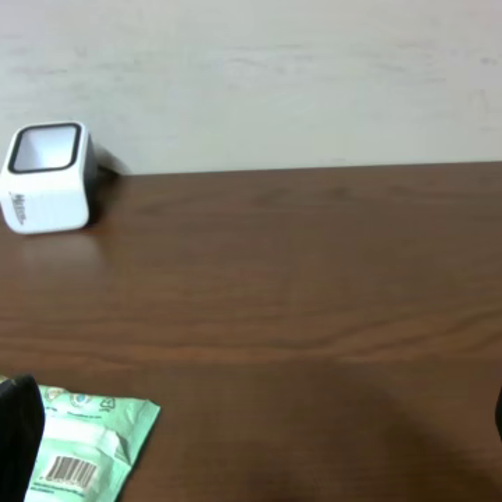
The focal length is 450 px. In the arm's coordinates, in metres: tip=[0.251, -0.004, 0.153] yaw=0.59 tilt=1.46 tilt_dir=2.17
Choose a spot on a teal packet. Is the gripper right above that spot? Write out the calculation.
Teal packet: at (98, 426)
Where the gripper would land: below the image
Offset right in the image ≈ -0.103 m
Offset up in the image ≈ 0.101 m
Image right, in the arm's axes = (cos(yaw), sin(yaw)) = (cos(0.59), sin(0.59)) = (0.831, 0.556)
Image up, in the arm's axes = (-sin(yaw), cos(yaw)) = (-0.556, 0.831)
Move = offset right * image right + offset up * image up = -0.103 * (0.831, 0.556) + 0.101 * (-0.556, 0.831) = (-0.142, 0.027) m
Target = tip + move = (0.251, -0.004) + (-0.142, 0.027) = (0.109, 0.023) m
Length of the move = sqrt((-0.142)^2 + 0.027^2) = 0.145 m
Lined up (within 0.02 m)? 0.145 >= 0.02, so no
